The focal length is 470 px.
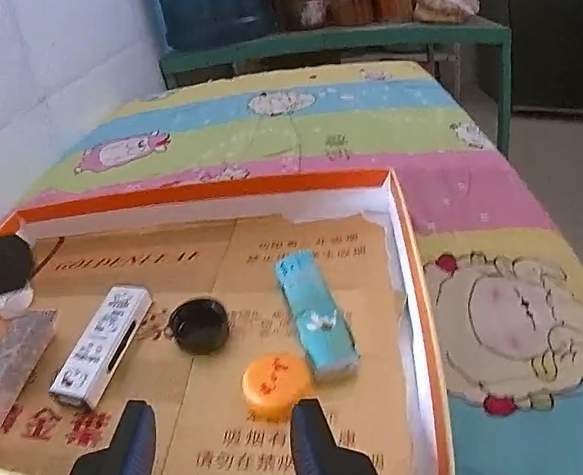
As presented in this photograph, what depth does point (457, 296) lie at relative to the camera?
24.8 centimetres

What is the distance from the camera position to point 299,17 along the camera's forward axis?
1015 millimetres

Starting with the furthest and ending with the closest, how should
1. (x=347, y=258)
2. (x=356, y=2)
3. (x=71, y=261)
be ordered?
(x=356, y=2) → (x=71, y=261) → (x=347, y=258)

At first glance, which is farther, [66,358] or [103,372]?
[66,358]

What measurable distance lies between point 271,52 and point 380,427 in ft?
3.127

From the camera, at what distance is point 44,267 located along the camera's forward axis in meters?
0.319

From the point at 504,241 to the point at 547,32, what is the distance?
1.940 m

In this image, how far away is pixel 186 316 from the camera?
0.234 meters

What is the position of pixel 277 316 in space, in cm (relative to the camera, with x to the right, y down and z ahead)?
(-0.7, 4.1, 24.4)

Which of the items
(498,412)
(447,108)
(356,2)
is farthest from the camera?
(356,2)

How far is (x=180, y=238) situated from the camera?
327 mm

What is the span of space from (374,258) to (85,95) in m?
0.576

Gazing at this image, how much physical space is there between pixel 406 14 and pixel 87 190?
0.892 meters

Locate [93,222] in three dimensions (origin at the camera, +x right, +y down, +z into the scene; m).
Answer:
(-0.154, -0.014, 0.344)

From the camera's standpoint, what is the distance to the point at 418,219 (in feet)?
1.041

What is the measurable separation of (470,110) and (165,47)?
4.693ft

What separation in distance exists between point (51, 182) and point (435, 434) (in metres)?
0.476

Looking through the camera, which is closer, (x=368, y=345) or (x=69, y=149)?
(x=368, y=345)

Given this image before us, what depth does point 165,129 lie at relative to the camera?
0.559 metres

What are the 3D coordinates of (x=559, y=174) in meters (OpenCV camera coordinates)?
(0.944, -0.240, 1.437)

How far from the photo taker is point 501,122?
1.059 meters

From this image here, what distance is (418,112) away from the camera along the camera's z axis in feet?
1.640

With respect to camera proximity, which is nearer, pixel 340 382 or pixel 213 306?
pixel 340 382
